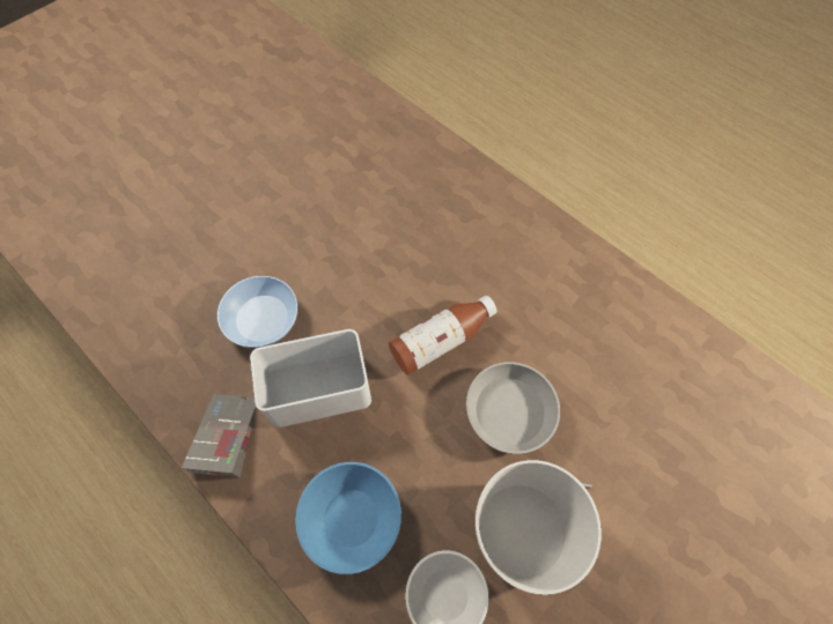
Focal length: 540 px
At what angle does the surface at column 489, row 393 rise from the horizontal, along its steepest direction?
About 1 degree
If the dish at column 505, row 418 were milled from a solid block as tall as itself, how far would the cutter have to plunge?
About 0.02 meters
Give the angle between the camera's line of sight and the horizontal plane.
About 64 degrees
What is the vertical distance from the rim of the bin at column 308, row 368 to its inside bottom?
About 0.08 meters
